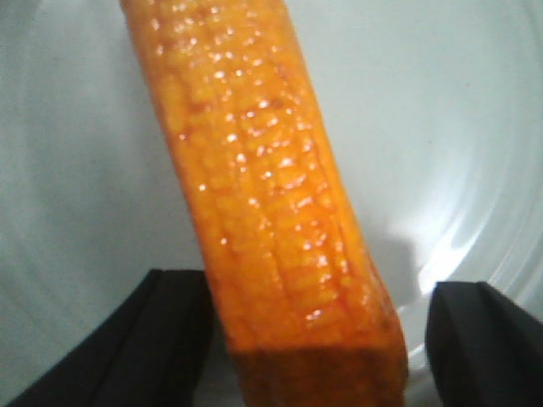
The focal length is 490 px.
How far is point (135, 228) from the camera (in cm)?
13.0
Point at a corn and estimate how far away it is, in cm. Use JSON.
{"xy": [315, 345], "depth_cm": 9.2}
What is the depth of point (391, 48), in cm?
13.8
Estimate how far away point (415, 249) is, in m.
0.141
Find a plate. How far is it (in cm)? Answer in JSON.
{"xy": [480, 101], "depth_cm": 14.1}
